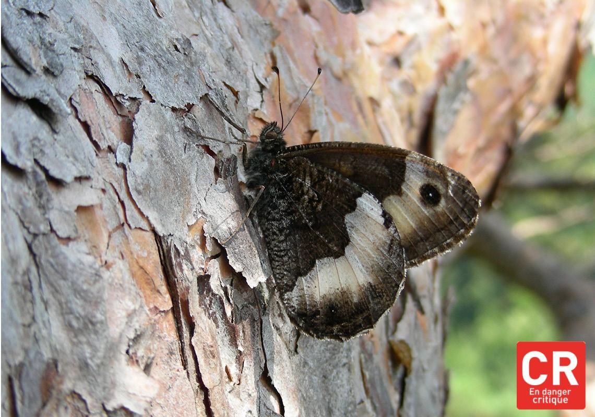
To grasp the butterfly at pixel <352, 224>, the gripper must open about 0.034 metres.
